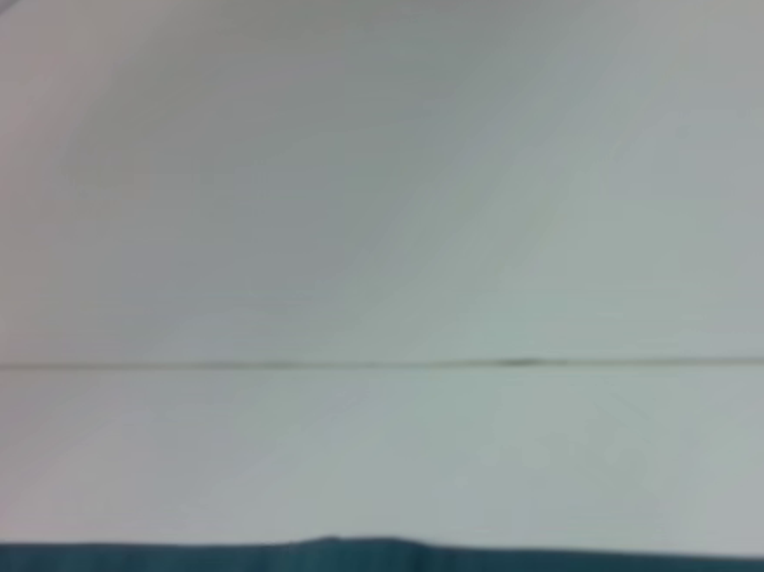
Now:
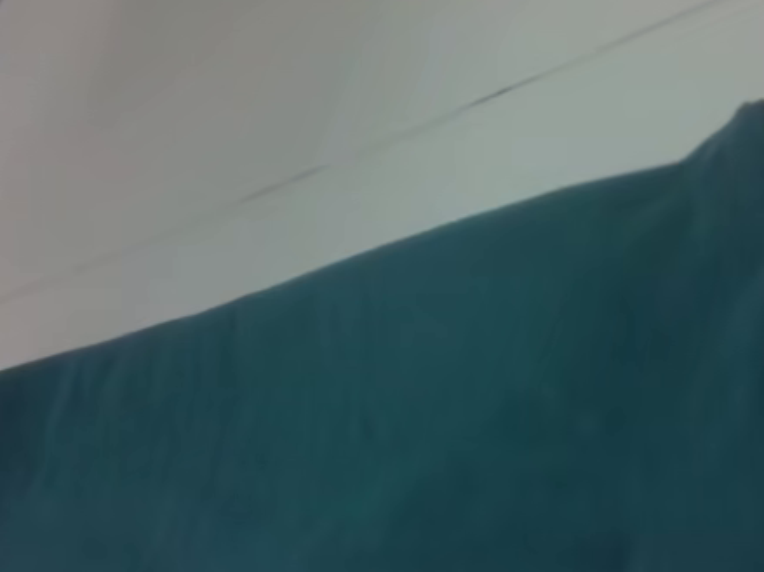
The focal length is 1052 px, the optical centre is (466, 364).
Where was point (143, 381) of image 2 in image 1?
[12, 550]
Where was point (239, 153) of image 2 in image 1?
[204, 309]
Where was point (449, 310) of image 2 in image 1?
out of view
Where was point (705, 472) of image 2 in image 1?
out of view
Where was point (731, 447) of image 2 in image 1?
out of view
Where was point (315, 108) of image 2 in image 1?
[306, 292]
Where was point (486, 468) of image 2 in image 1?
out of view
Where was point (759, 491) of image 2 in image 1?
out of view
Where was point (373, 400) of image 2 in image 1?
out of view
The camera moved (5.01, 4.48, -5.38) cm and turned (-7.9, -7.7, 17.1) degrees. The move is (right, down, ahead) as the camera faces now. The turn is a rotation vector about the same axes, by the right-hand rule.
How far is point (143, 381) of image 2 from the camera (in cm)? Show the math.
In image 1: (12, 550)
Lens distortion: small
Without the rotation = (12, 550) rotated by (7.9, 7.7, -17.1) degrees = (225, 497)
Parallax in y = 497 - 381 = 116 px
Pixels from centre = 497 - 364 = 133 px
Depth = (focal length * move down - pixels from centre * move ahead) / parallax = (1052 * 4.48 - 133 * (-5.38)) / 116 = (4712.96 - (-715.54)) / 116 = 5428.5 / 116 = 46.8 cm
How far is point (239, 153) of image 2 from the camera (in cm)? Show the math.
In image 1: (204, 309)
Lens distortion: small
Without the rotation = (204, 309) rotated by (7.9, 7.7, -17.1) degrees = (320, 225)
Parallax in x = 320 - 239 = 81 px
Pixels from centre = 320 - 466 = -146 px
Depth = (focal length * move right - pixels from centre * move ahead) / parallax = (1052 * 5.01 - (-146) * (-5.38)) / 81 = (5270.52 - 785.48) / 81 = 4485.04 / 81 = 55.4 cm
